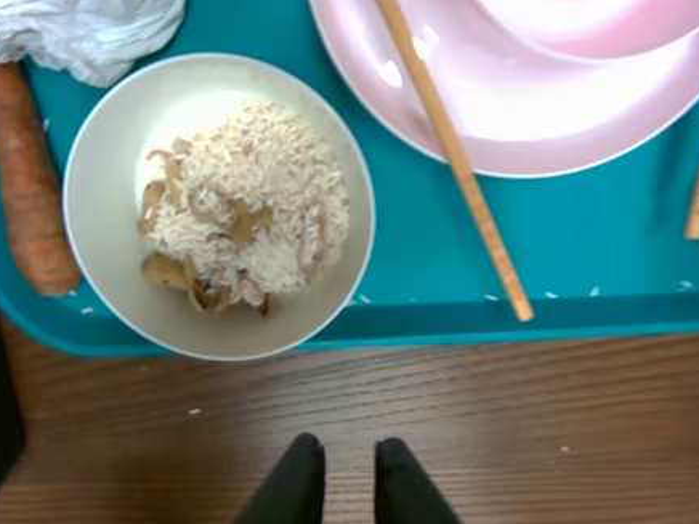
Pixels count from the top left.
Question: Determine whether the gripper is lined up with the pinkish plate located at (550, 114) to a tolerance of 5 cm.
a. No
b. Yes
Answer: a. No

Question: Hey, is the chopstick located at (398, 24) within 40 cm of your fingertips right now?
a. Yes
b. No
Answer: a. Yes

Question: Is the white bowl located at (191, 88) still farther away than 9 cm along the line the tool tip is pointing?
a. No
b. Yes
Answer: b. Yes

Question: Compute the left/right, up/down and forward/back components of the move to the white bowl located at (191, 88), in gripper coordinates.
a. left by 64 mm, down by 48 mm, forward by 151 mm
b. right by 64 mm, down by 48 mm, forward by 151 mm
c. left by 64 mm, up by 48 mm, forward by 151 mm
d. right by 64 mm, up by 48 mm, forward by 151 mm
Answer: c. left by 64 mm, up by 48 mm, forward by 151 mm

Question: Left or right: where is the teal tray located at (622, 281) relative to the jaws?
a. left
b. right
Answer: b. right

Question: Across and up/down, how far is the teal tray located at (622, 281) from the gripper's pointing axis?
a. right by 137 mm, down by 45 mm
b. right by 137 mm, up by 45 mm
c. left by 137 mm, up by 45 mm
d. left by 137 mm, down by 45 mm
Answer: a. right by 137 mm, down by 45 mm

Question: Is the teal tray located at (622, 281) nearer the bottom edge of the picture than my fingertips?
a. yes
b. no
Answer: b. no

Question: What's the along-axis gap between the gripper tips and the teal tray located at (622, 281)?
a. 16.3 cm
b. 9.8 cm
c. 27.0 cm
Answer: a. 16.3 cm

